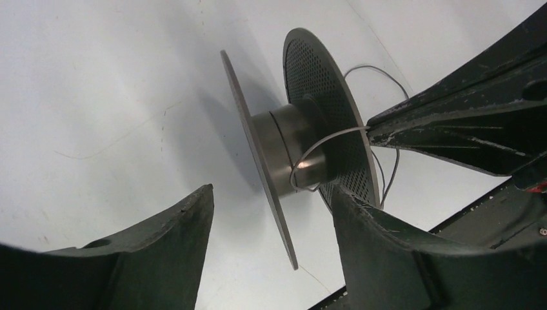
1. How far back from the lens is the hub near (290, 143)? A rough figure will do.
8in
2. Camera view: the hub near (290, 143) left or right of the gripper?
right
